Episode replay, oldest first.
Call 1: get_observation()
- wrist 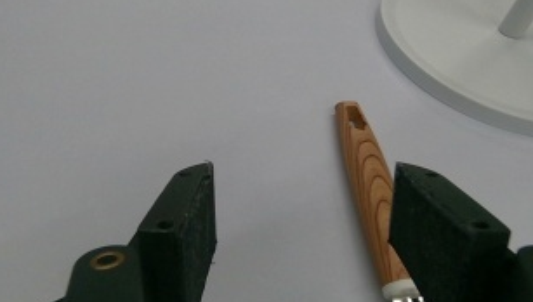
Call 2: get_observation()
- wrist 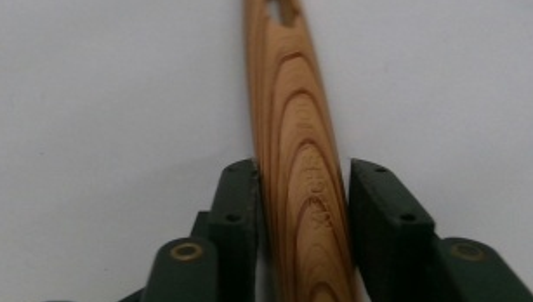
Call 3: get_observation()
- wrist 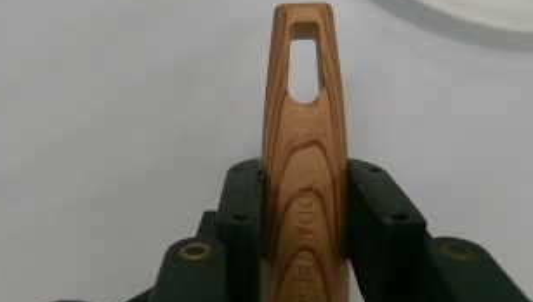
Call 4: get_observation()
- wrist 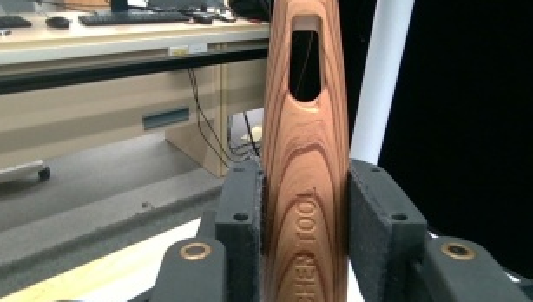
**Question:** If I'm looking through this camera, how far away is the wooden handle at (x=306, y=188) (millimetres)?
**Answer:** about 94 mm

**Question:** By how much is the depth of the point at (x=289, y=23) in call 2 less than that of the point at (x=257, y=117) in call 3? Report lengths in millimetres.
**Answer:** 36 mm

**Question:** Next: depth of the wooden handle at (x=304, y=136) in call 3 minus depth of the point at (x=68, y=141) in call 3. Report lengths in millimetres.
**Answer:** about -50 mm

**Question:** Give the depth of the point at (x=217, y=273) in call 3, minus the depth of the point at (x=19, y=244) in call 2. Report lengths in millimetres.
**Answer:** -44 mm

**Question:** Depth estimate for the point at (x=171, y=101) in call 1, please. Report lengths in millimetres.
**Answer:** about 240 mm

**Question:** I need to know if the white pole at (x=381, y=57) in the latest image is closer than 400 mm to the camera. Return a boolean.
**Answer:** true

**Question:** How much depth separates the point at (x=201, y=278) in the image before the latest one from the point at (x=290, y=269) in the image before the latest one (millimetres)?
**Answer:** about 27 mm

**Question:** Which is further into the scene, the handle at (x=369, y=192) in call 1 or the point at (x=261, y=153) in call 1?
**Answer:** the point at (x=261, y=153) in call 1

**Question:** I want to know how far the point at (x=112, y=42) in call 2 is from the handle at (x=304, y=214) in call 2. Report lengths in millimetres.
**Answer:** about 88 mm

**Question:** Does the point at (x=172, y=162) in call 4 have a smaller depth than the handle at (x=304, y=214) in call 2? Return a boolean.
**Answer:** false

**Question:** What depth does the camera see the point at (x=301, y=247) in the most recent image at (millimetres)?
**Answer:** about 93 mm

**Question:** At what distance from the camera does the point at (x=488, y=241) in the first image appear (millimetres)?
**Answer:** about 69 mm

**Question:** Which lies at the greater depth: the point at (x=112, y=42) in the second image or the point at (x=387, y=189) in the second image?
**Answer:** the point at (x=112, y=42) in the second image

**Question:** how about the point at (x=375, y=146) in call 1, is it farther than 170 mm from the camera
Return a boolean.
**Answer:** true

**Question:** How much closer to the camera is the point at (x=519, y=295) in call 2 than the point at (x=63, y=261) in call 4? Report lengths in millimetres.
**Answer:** 1216 mm

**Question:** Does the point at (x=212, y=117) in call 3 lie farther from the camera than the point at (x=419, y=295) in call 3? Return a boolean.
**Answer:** true

